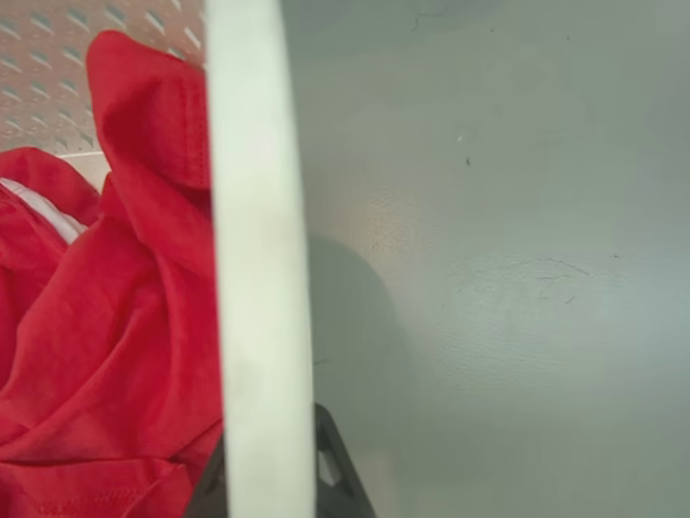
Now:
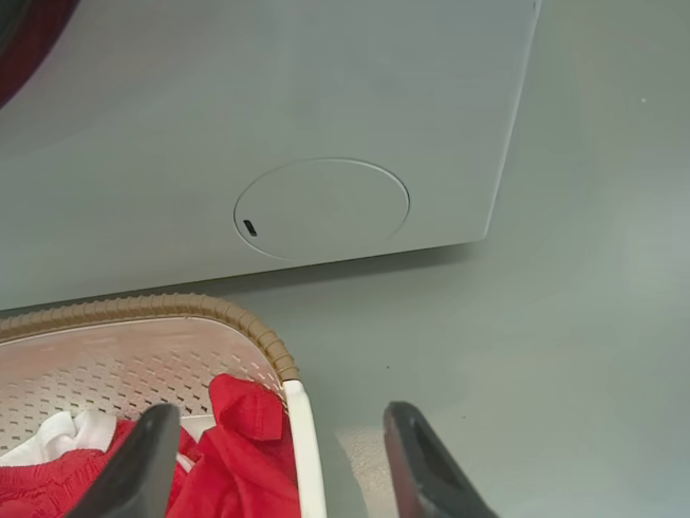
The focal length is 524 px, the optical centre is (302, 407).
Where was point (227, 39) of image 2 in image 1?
out of view
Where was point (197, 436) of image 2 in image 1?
[97, 182]
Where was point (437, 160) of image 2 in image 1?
out of view
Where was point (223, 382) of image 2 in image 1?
[108, 50]
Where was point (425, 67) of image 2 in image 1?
out of view
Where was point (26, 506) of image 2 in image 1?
out of view
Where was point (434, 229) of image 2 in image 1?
out of view
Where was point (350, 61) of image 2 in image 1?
out of view
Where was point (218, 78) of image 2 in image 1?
out of view
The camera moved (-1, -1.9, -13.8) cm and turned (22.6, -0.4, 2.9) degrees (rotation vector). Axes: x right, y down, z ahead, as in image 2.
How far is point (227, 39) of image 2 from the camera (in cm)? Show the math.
In image 1: out of view, so can't triangulate
Depth ≈ 22.2 cm
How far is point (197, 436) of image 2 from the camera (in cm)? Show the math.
In image 1: (97, 182)
Lens distortion: small
With the camera's turn undone = (97, 182) rotated by (-22.6, 0.4, -2.9) degrees = (112, 411)
Shift in x = 112 - 197 = -85 px
Pixels from centre = 112 - 302 = -190 px
Depth = (focal length · move right - pixels from centre · move ahead) / shift = (524 · (-1) - (-190) · (-13.8)) / (-85) = (-524 - 2622) / (-85) = -3146 / (-85) = 37.0 cm
